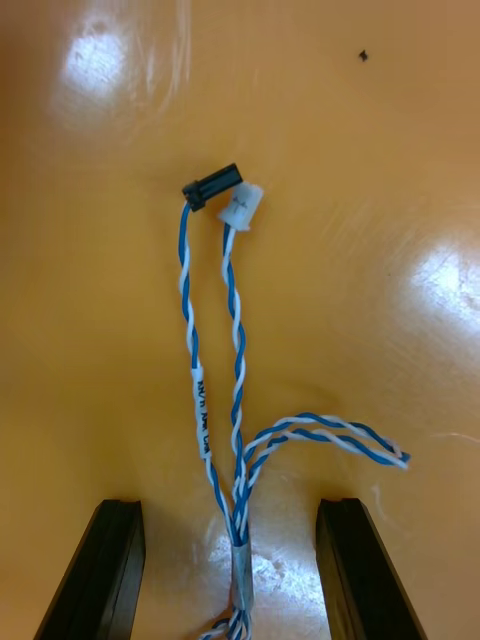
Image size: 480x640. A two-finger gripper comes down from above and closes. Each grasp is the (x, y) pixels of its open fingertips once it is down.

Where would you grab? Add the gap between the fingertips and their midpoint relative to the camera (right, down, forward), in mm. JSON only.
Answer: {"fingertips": [[88, 131], [346, 259]], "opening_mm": 59, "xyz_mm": [-2, -25, 81]}

